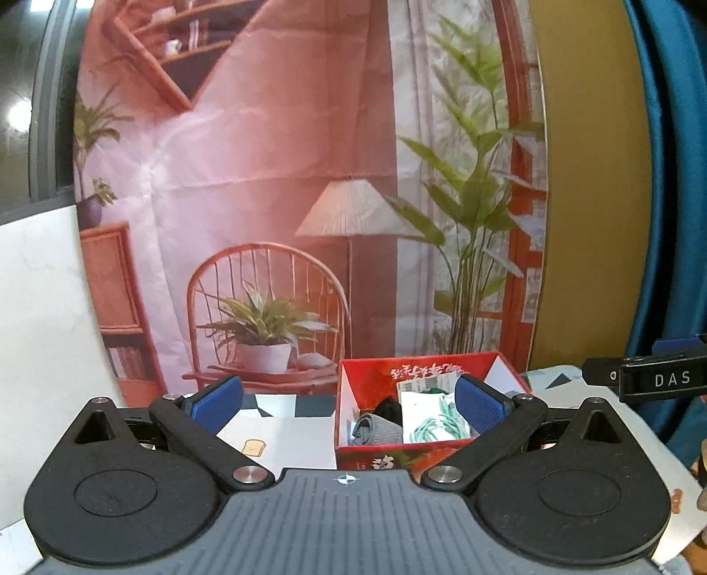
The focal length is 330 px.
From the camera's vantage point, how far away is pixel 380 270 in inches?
28.36

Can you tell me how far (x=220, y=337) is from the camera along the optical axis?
77.4 centimetres

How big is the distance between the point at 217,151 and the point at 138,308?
1.499 ft

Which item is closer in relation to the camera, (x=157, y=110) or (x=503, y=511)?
(x=503, y=511)

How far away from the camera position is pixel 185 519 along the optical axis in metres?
0.043

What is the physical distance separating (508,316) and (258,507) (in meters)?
0.802

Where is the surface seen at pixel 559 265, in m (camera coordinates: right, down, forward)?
(0.506, -0.077, 0.676)

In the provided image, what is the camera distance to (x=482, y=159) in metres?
0.633

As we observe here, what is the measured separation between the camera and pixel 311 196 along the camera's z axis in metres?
0.666

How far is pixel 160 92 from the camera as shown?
0.575 metres

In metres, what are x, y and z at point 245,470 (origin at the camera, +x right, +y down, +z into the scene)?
(-0.022, 0.036, 0.061)

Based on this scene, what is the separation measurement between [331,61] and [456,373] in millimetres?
675

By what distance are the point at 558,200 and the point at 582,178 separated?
87 millimetres

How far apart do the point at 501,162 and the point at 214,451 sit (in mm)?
752

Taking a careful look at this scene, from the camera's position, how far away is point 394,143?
24.82 inches

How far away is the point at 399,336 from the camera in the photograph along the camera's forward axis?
77.3 cm

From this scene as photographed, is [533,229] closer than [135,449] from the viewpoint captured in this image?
No

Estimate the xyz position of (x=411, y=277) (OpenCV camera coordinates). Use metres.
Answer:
(0.139, -0.044, 0.725)

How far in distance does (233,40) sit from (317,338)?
72.9 centimetres

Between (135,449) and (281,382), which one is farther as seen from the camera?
(281,382)

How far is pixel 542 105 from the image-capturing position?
576 mm
